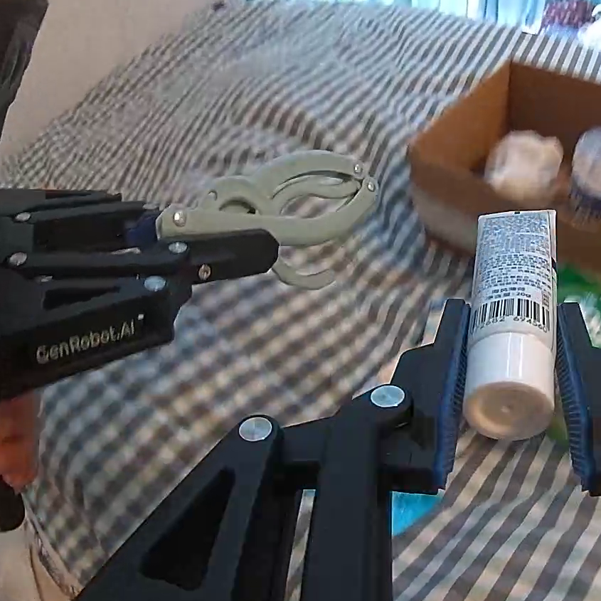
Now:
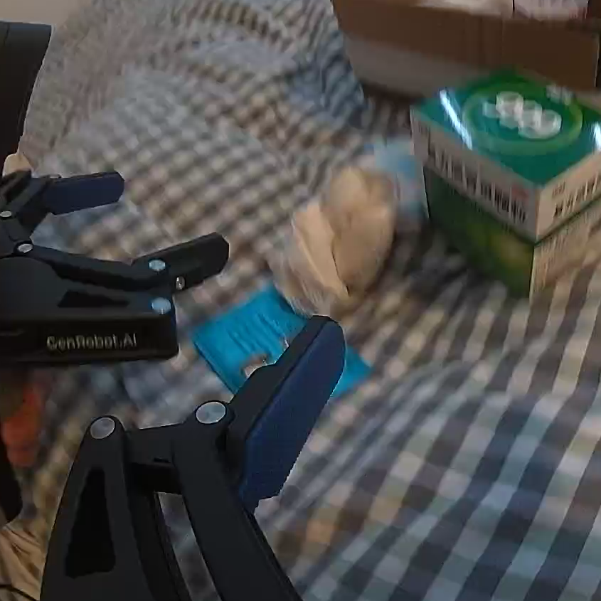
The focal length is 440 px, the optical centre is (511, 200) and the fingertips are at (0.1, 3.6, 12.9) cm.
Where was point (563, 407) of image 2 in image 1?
[597, 541]
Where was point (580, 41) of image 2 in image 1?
out of view
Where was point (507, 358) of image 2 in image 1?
[555, 500]
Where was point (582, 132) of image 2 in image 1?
out of view
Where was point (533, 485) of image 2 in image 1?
[575, 592]
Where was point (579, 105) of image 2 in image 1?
out of view
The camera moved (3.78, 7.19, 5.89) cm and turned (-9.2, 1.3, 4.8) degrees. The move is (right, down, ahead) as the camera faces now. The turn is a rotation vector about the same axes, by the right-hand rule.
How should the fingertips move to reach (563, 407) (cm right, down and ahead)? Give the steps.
Match in image 1: (597, 541)
Lens distortion: too large to triangulate
Depth ≈ 15.7 cm
Right of the camera ≈ 2.0 cm
Down from the camera ≈ 8.1 cm
Offset = (right, down, depth) − fingertips = (2.0, 8.1, 15.7) − (0.1, 3.6, 12.9) = (1.9, 4.5, 2.8) cm
Is that point where the fingertips would close? no
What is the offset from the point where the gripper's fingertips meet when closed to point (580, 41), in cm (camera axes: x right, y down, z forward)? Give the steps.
Match in image 1: out of view, so can't triangulate
Depth ≈ 24.2 cm
Right of the camera ≈ 4.0 cm
Down from the camera ≈ -9.3 cm
Offset = (right, down, depth) − fingertips = (4.0, -9.3, 24.2) − (0.1, 3.6, 12.9) = (3.9, -12.9, 11.3) cm
Is that point where the fingertips would close? no
